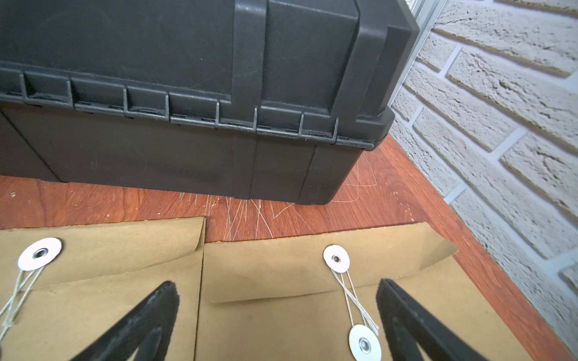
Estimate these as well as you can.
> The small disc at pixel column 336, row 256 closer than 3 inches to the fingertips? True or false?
False
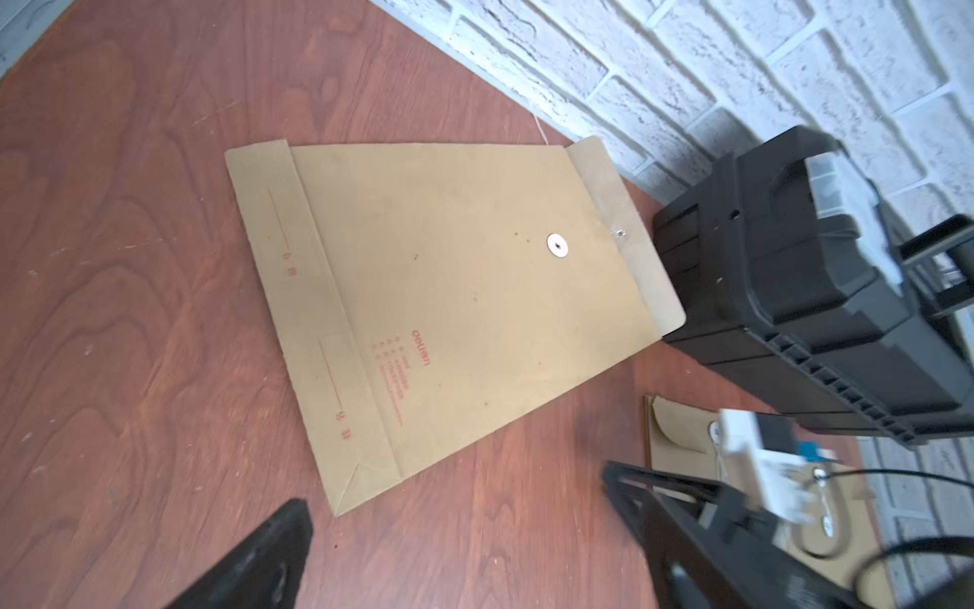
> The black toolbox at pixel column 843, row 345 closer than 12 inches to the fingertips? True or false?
False
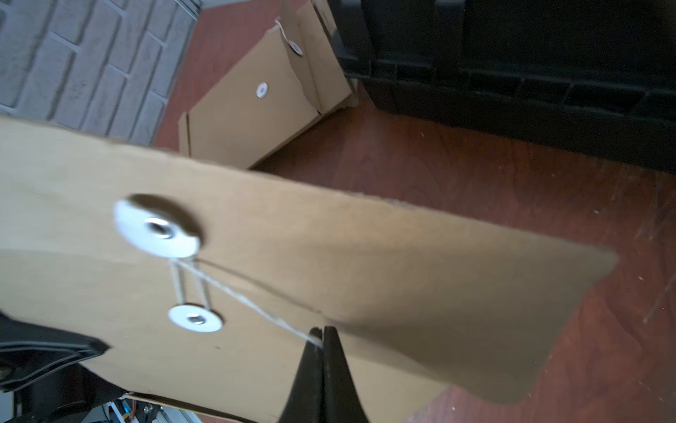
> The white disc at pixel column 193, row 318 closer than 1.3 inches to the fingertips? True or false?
False
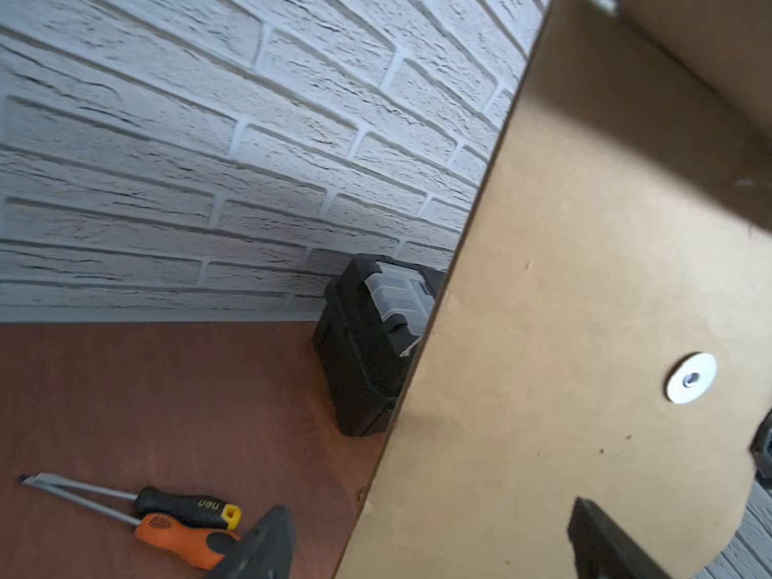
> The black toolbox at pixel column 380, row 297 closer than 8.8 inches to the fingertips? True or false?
False
